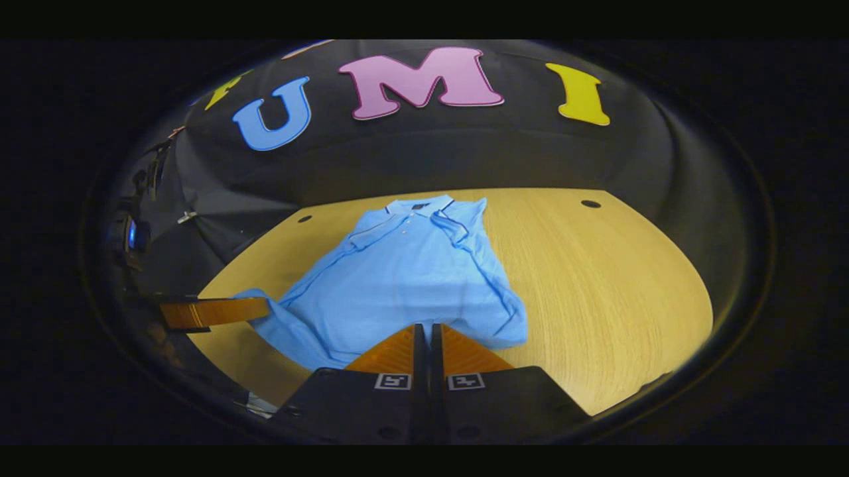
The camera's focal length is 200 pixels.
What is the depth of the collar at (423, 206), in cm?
53.7
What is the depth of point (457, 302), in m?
0.24
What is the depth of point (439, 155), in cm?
50.8
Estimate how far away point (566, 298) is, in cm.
20.6
